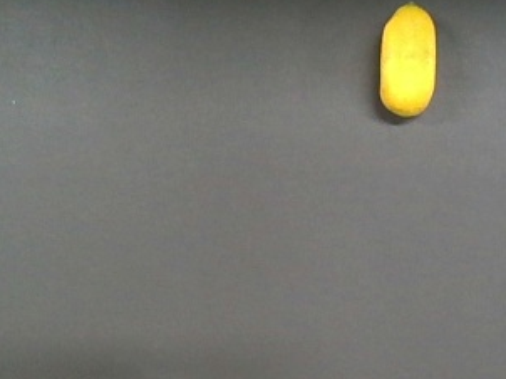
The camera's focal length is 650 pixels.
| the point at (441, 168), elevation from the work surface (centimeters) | 0.0 |
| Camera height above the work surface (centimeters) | 57.7 |
